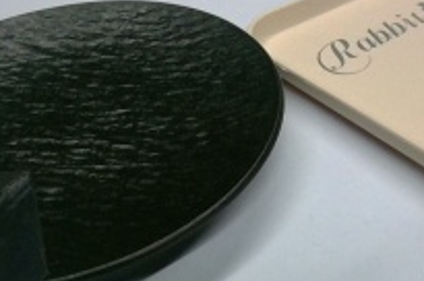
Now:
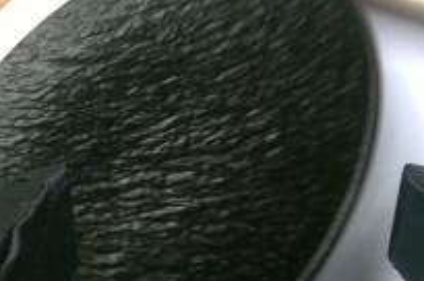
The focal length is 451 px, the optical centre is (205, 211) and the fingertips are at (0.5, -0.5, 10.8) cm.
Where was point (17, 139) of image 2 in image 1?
out of view
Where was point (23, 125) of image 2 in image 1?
out of view
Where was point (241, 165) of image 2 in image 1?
[175, 147]
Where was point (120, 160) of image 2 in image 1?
[73, 127]
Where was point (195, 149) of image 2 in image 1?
[139, 133]
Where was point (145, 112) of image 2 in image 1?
[101, 101]
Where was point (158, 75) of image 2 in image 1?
[118, 80]
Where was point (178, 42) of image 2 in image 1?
[140, 63]
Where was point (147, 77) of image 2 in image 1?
[109, 79]
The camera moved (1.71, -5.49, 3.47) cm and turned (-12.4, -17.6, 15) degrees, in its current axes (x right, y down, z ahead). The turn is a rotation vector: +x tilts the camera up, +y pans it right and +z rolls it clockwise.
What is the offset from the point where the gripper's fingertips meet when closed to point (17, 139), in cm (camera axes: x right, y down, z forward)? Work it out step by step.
In image 1: out of view, so can't triangulate
Depth by eye ≈ 20.4 cm
Right of the camera = (x − centre x) × depth / focal length = (17 − 205) × 20.4 / 451 = -8.5 cm
Down from the camera = (y − centre y) × depth / focal length = (139 − 211) × 20.4 / 451 = -3.3 cm
Offset = (right, down, depth) − fingertips = (-8.5, -3.3, 20.4) − (0.5, -0.5, 10.8) = (-9.0, -2.8, 9.6) cm
Between the fingers? no
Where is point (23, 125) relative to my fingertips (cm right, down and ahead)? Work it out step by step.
In image 1: out of view, so can't triangulate
Depth by eye ≈ 20.6 cm
Right of the camera = (x − centre x) × depth / focal length = (23 − 205) × 20.6 / 451 = -8.3 cm
Down from the camera = (y − centre y) × depth / focal length = (125 − 211) × 20.6 / 451 = -3.9 cm
Offset = (right, down, depth) − fingertips = (-8.3, -3.9, 20.6) − (0.5, -0.5, 10.8) = (-8.8, -3.4, 9.8) cm
Between the fingers? no
